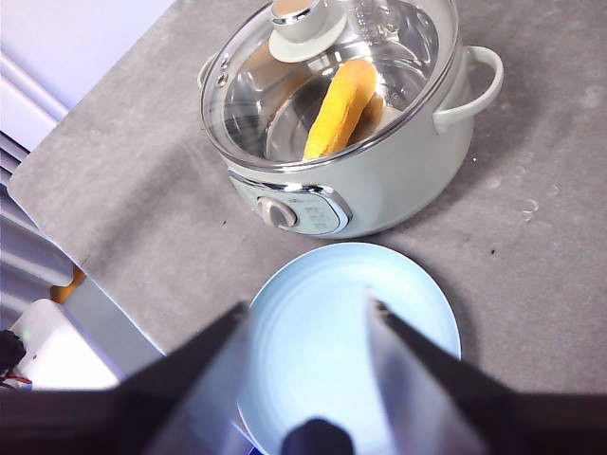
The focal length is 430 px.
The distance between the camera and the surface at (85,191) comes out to 650 mm.
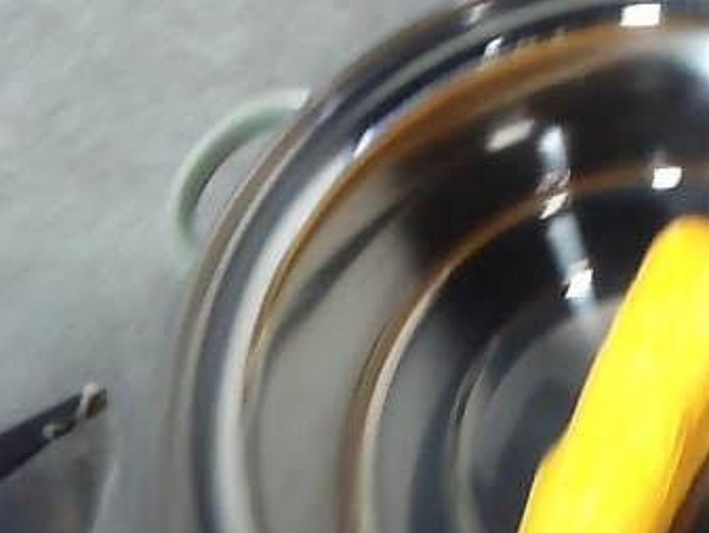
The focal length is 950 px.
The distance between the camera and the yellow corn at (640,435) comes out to 249 mm.
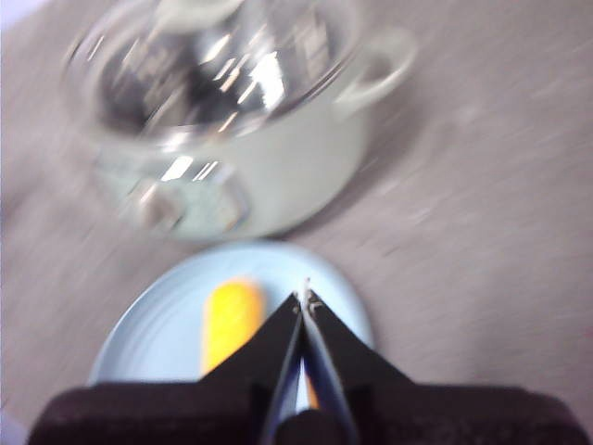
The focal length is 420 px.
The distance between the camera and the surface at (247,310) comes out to 305 mm.
